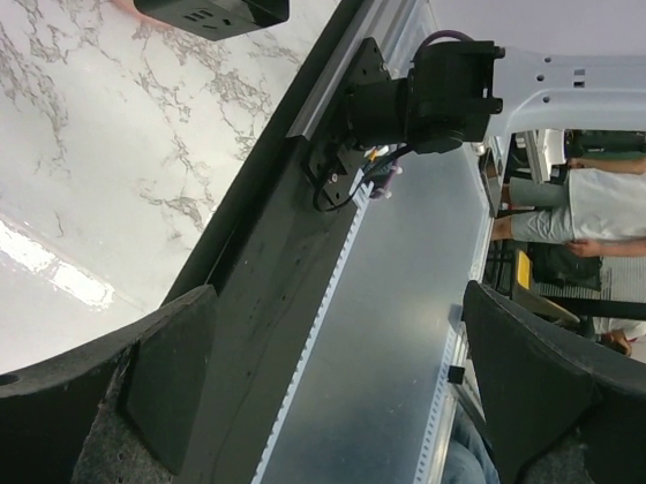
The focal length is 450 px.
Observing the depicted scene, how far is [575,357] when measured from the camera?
83 millimetres

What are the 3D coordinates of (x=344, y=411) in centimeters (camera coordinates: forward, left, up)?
(47.2, -2.3, -17.7)

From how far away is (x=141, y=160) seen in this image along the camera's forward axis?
0.278 metres

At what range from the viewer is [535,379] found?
91mm

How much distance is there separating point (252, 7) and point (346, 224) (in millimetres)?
269

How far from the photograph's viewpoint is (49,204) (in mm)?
235

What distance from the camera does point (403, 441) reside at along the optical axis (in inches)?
23.27

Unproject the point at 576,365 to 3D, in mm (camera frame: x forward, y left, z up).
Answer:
(79, -45, -22)

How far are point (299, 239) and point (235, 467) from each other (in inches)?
7.39

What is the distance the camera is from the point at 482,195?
2.953ft

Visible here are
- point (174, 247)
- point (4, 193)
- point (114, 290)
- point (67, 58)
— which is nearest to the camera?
point (4, 193)

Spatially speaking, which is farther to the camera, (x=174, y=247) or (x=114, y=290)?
(x=174, y=247)

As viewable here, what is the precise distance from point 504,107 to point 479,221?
0.553 meters

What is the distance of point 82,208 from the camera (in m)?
0.249

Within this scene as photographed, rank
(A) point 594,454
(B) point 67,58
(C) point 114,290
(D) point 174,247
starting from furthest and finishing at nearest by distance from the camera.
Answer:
(D) point 174,247, (C) point 114,290, (B) point 67,58, (A) point 594,454

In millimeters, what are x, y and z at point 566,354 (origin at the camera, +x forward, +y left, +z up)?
(85, -47, -22)

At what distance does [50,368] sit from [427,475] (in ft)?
2.252

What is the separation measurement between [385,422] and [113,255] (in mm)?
407

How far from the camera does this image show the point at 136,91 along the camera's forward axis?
0.898ft

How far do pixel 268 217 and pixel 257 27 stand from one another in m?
0.158

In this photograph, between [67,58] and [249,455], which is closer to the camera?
[67,58]

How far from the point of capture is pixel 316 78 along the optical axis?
0.447 m

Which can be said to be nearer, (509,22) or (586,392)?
(586,392)
